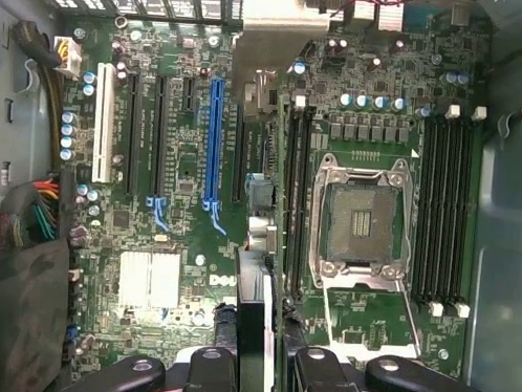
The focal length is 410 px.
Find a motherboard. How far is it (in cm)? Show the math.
Pixel: (165, 153)
Opposite edges: (78, 197), (476, 195)
Size in pixels = √((476 - 78)² + (197 - 195)²) = 398 px
Physical size ≈ 30.4 cm
Depth = focal length · physical size / size in pixels = 410 · 30.4 / 398 = 31.3 cm
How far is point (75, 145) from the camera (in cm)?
30.8
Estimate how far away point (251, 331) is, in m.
0.131
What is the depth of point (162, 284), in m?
0.311
